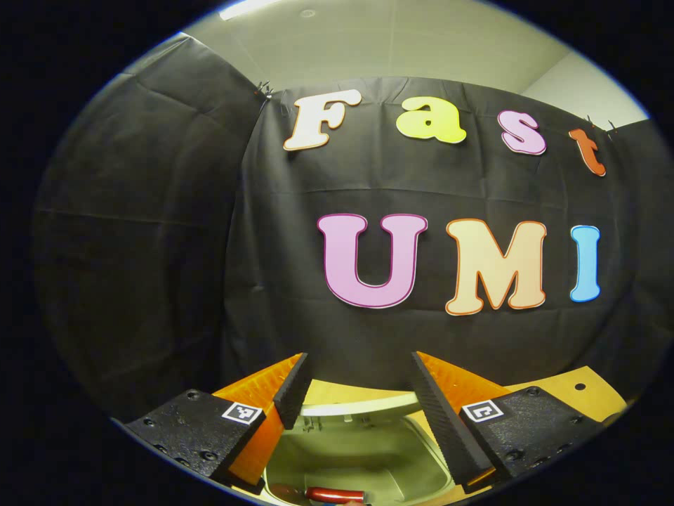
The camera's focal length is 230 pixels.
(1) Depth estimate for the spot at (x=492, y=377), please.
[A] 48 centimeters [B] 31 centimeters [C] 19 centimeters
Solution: [A] 48 centimeters
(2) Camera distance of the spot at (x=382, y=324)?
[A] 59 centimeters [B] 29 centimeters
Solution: [A] 59 centimeters
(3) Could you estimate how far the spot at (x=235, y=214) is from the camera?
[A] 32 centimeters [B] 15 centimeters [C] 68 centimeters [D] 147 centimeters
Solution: [C] 68 centimeters
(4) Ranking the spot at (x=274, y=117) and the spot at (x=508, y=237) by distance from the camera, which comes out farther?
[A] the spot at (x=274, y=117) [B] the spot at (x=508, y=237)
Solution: [A] the spot at (x=274, y=117)
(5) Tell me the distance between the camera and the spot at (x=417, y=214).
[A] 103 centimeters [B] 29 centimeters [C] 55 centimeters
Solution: [C] 55 centimeters
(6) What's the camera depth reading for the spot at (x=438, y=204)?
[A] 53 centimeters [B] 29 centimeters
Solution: [A] 53 centimeters
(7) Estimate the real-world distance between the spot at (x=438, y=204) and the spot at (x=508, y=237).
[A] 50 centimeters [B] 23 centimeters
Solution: [B] 23 centimeters
